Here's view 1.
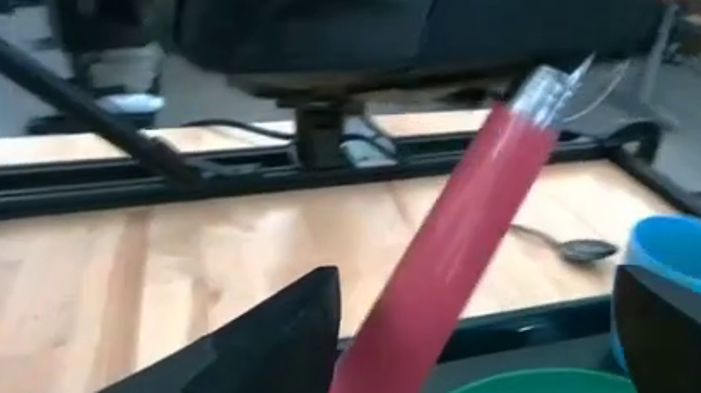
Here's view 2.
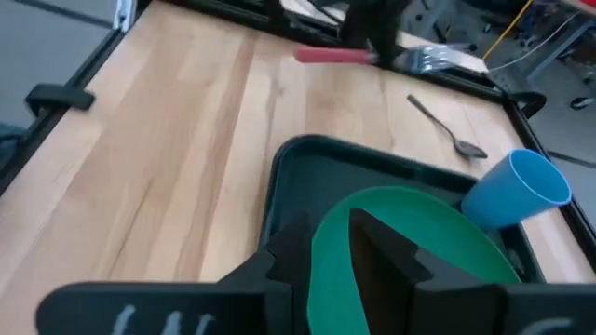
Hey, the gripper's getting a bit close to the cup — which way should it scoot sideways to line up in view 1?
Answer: right
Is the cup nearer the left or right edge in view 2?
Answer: right
